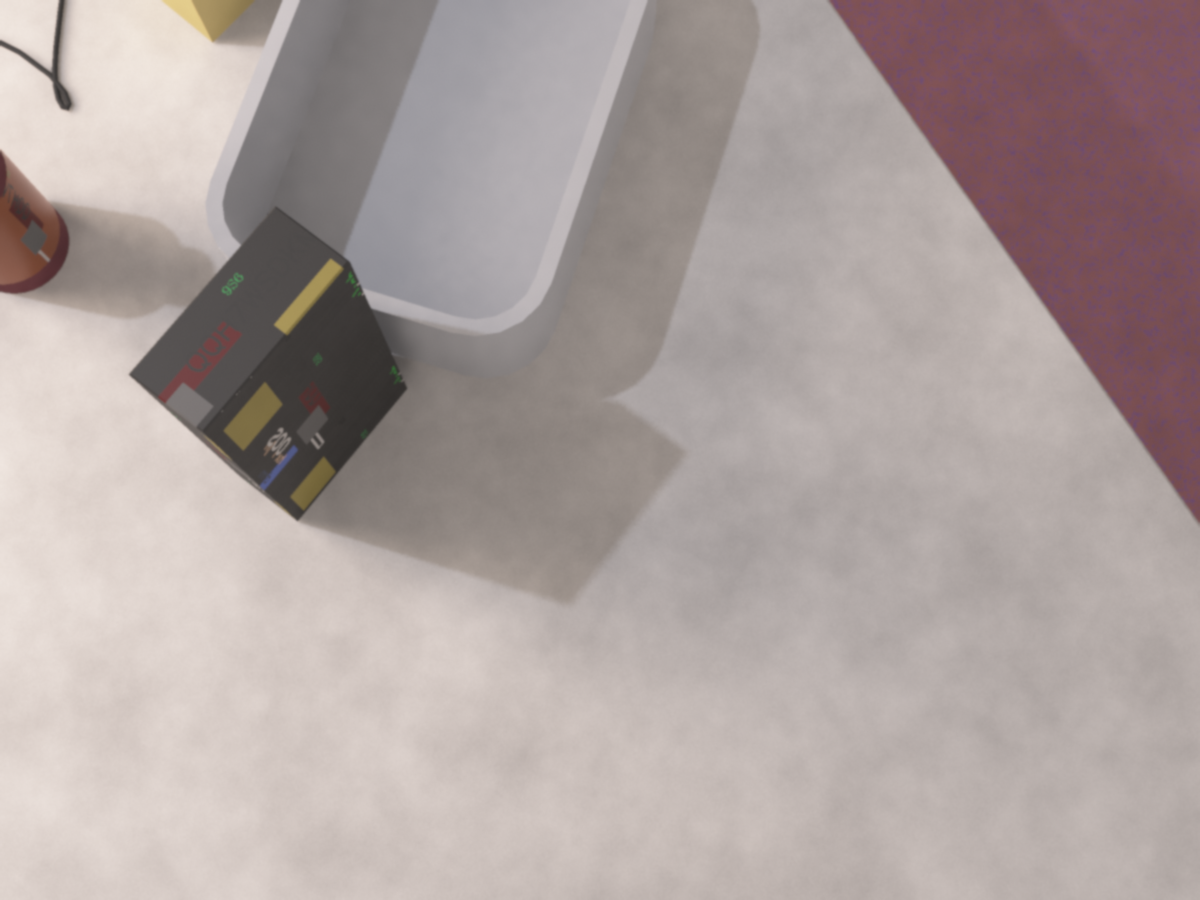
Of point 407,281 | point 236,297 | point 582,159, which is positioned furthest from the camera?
point 407,281

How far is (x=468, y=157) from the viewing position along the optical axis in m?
0.786

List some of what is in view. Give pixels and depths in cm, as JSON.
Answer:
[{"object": "box", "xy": [277, 364], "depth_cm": 58.5}]

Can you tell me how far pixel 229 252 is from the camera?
701 mm

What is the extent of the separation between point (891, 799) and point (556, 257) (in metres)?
0.303

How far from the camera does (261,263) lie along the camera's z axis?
1.901ft

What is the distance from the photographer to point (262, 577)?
73.8cm

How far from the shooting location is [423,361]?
2.497 ft

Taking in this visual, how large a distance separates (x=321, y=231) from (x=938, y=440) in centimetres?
33.4

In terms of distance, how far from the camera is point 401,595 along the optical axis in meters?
0.737

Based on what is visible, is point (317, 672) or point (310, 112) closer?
point (317, 672)

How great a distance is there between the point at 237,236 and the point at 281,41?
0.317 feet

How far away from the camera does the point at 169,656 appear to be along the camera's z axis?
729 mm

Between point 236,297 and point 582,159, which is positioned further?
point 582,159

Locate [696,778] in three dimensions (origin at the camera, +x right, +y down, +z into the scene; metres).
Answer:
(0.046, 0.157, 0.717)

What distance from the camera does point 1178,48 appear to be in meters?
1.820

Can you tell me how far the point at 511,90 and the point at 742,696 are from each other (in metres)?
0.338

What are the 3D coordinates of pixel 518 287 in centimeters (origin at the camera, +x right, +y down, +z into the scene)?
(-4.2, -8.3, 77.0)
